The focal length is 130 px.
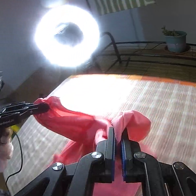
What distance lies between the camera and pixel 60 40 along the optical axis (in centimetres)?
50.0

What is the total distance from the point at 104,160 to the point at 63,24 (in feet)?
1.793

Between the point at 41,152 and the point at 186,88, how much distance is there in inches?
19.23

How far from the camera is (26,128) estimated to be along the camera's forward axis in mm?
512

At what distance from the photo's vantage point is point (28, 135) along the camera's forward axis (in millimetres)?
464

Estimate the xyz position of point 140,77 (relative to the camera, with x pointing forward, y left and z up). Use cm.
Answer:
(40.2, -14.3, 7.1)

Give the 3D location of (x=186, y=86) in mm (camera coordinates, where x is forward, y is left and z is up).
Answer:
(289, -250, 32)

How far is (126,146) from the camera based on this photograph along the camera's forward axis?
89mm

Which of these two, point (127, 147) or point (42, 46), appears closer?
point (127, 147)

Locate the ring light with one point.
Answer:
(67, 35)

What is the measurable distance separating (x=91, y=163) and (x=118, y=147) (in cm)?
3.9

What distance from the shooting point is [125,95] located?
367mm

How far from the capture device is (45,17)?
1.407ft

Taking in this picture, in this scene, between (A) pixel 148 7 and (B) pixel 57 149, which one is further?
(A) pixel 148 7

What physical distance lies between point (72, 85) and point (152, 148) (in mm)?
432

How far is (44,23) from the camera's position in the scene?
0.440 m

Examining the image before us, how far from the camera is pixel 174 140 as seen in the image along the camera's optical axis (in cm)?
20.9

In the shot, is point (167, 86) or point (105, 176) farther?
point (167, 86)
